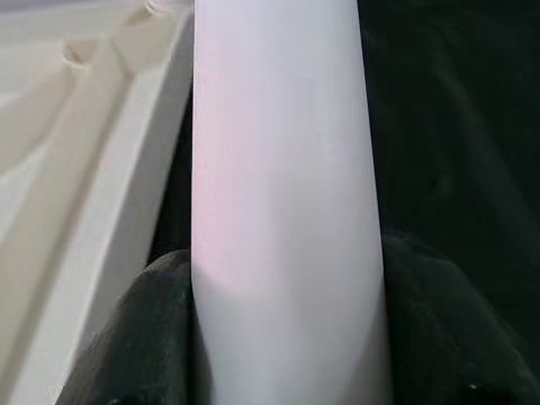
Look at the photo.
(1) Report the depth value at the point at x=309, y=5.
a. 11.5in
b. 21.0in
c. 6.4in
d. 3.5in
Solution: d.
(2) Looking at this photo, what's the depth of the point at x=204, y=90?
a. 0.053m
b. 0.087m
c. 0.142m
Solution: b.
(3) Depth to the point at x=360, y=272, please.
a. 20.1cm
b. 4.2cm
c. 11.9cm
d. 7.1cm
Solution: d.
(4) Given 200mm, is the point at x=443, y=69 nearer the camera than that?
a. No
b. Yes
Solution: a.
